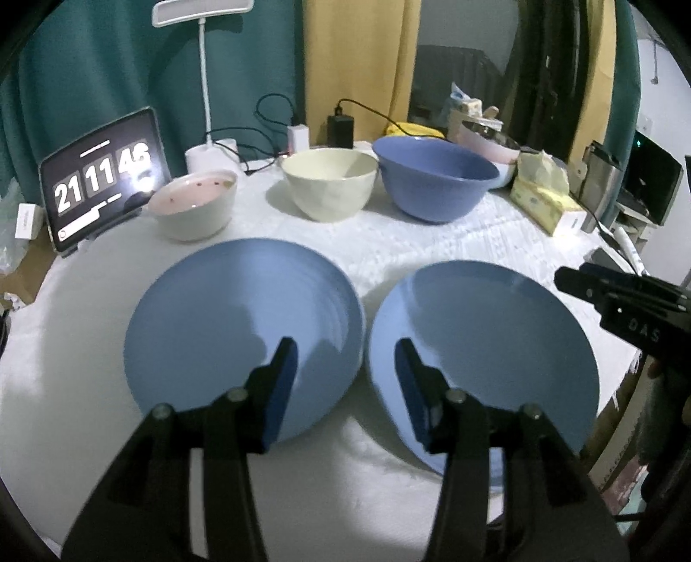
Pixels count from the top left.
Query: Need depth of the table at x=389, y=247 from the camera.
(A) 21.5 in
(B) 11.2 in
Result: B
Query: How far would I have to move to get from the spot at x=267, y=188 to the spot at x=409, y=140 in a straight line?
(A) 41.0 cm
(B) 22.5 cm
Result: B
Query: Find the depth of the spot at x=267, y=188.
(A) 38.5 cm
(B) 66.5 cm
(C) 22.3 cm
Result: A
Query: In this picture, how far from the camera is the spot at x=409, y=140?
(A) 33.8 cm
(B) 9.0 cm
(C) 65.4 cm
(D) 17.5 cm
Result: A
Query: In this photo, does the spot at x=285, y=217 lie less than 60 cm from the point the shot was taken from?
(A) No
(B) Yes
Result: B
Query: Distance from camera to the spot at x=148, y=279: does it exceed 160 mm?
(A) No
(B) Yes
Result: B
